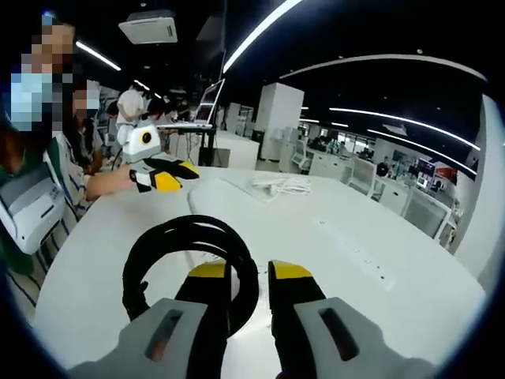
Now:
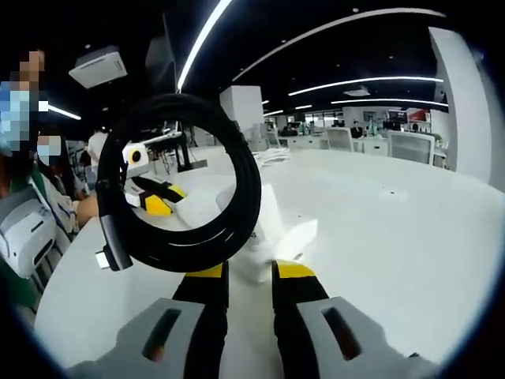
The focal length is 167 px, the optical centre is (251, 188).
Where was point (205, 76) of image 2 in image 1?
[254, 65]
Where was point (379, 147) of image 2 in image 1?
[398, 194]
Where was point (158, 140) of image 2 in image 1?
[186, 127]
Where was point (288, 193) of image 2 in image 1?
[293, 243]
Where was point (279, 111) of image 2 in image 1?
[315, 121]
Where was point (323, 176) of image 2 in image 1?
[332, 229]
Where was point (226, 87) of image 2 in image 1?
[271, 82]
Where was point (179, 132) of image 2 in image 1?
[210, 125]
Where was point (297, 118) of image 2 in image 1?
[330, 133]
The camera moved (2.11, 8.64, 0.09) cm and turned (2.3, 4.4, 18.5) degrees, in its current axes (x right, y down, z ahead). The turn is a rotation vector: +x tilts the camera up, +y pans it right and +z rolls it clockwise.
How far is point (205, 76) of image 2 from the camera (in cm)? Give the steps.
Same point in image 1: (254, 65)
Lens distortion: too large to triangulate
Depth ≈ 369.2 cm
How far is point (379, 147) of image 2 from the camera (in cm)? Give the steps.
Same point in image 1: (398, 194)
Lens distortion: too large to triangulate
Depth ≈ 164.3 cm
